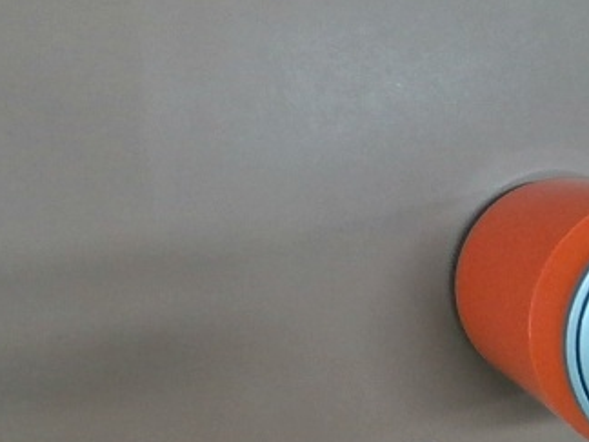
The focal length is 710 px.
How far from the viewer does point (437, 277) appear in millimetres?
626

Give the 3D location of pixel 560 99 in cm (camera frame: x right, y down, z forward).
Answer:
(22.7, -10.5, 61.6)

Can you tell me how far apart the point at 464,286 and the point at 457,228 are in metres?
0.056

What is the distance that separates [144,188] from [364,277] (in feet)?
0.676

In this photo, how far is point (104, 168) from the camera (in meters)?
0.596

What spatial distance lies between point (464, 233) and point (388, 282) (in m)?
0.079

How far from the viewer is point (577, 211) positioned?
48.0 centimetres

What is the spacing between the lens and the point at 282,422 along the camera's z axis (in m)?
0.632

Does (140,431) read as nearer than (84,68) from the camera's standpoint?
No

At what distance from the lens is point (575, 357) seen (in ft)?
1.421

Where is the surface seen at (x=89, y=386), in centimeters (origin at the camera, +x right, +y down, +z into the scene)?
(-18.2, 14.7, 61.6)

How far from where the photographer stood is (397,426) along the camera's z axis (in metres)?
0.639

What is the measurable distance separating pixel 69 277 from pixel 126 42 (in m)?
0.209

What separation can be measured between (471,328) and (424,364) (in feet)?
0.204

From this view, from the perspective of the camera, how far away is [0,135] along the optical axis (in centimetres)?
58.7

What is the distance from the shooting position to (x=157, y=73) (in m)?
0.591

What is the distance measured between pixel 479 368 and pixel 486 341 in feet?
0.257

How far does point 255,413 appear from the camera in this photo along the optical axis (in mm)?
629

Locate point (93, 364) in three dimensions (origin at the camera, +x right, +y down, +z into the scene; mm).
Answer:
(-178, 127, 615)
